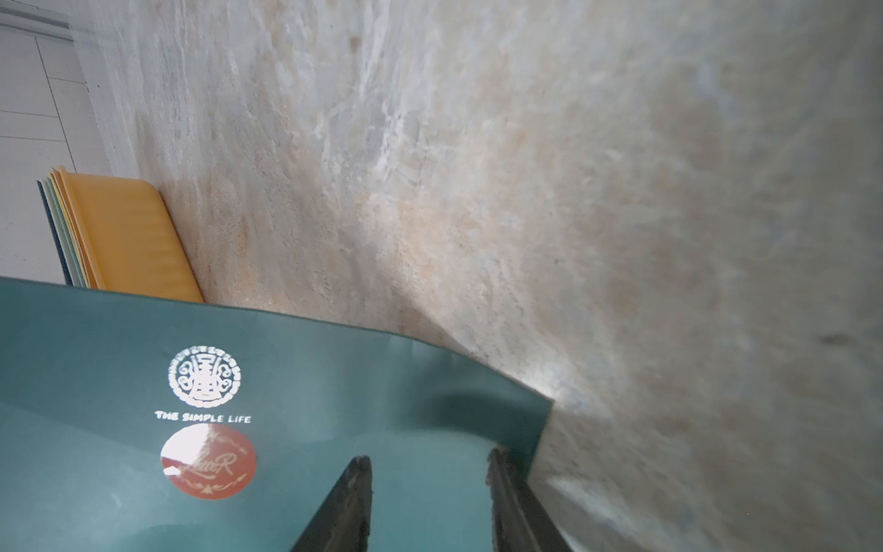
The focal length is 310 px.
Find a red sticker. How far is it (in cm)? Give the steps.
Position in the image: (209, 460)
Opposite edges: (161, 461), (256, 461)
Apparent size = 256 - 161 = 95 px
True size: about 3.4 cm
Distance = focal length * true size / apparent size = 310 * 3.4 / 95 = 11.1 cm
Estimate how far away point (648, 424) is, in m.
0.07
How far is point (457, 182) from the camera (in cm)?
8.6
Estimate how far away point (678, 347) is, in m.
0.06
